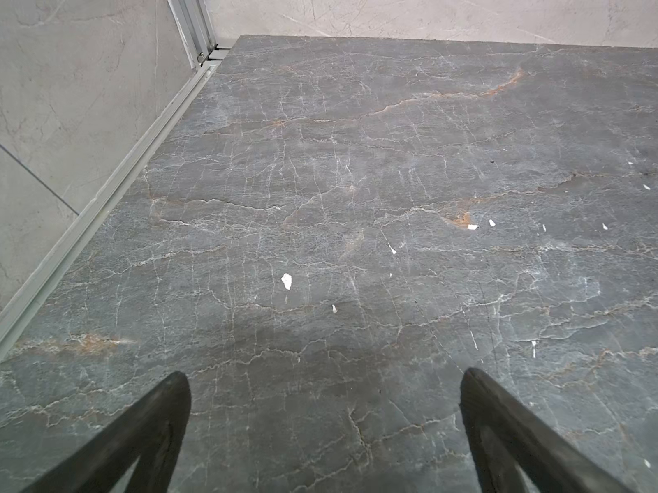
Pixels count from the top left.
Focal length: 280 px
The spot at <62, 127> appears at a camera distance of 24 centimetres.
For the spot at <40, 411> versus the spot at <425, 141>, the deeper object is the spot at <425, 141>.
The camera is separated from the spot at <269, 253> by 18 centimetres.
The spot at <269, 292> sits 17 centimetres from the camera.
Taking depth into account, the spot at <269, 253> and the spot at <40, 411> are 14 centimetres apart.
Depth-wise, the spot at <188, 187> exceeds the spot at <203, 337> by 6 centimetres.
